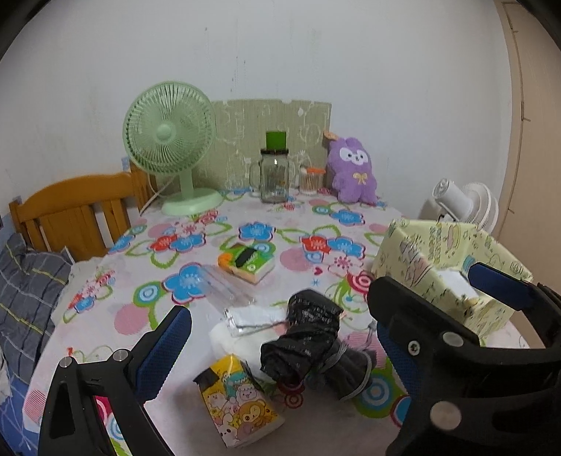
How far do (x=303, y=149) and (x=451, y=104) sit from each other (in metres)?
0.680

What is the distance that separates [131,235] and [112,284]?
180 mm

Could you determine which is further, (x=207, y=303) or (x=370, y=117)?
(x=370, y=117)

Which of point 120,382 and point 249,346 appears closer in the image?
point 120,382

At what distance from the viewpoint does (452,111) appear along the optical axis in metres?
0.631

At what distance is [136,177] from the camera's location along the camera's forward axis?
0.590 m

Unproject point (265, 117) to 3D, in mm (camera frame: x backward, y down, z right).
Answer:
(-619, -331, -46)

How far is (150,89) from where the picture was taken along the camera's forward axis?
0.352 m

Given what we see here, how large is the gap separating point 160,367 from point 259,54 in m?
0.730

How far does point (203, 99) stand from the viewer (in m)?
0.398

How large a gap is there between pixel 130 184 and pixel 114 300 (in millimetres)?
484

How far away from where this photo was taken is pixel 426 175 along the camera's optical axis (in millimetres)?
755

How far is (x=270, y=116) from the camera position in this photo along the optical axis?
62.0 cm

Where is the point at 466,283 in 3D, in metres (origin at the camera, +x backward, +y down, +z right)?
(-0.278, 0.088, 0.316)

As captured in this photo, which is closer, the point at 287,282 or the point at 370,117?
the point at 287,282

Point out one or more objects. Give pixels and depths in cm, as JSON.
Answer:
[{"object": "flower-patterned desk", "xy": [192, 243], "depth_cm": 41.0}, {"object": "yellow cartoon-printed tissue pack", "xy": [235, 402], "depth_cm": 13.1}, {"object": "crumpled black plastic bag", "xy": [303, 335], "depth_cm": 17.0}]

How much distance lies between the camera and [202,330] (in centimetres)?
23.3

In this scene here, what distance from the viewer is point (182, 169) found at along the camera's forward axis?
1.526 ft
